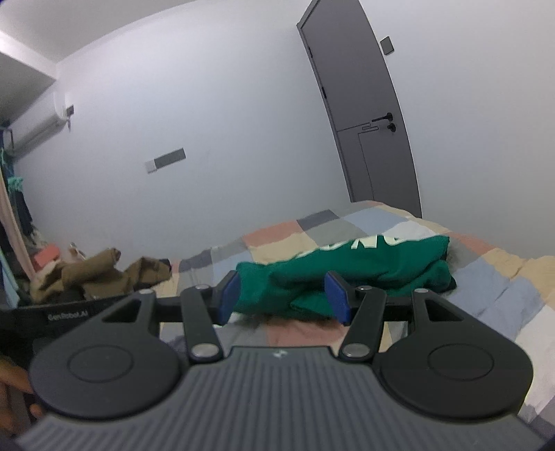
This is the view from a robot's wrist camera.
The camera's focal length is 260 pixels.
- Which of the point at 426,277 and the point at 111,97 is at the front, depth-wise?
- The point at 426,277.
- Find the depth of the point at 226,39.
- About 185 cm.
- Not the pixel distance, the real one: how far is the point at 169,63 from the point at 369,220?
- About 202 cm.
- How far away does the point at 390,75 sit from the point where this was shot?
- About 121 cm.
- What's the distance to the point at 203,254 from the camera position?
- About 112 cm.
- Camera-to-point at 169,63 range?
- About 179 cm.
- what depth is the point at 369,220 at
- About 95 cm.
